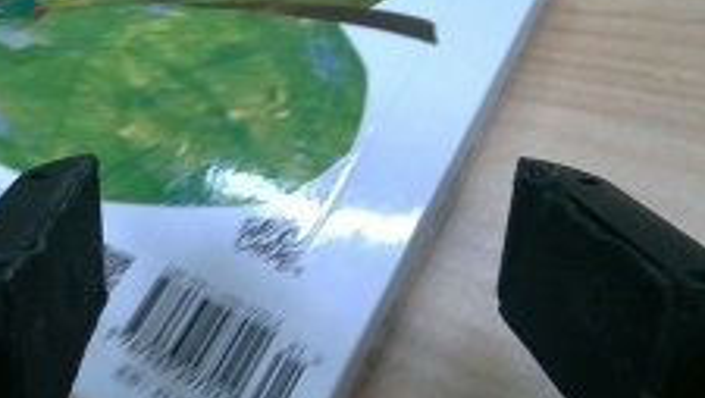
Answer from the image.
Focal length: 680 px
Query: Need the closer of pixel 324,305 and pixel 211,114 to the camera.
Result: Pixel 324,305
Query: Between pixel 593,368 and pixel 133,186, which is nearer the lens?
Result: Pixel 593,368
Query: Depth estimate for pixel 596,158, please. I need it in centimeters.
Result: ~14.0 cm
Query: How much distance separates the camera from pixel 493,148 (centimeters)?
Result: ~14.3 cm
Query: Estimate the distance from the camera to pixel 700,95. I need it in centimeters.
Result: ~14.6 cm
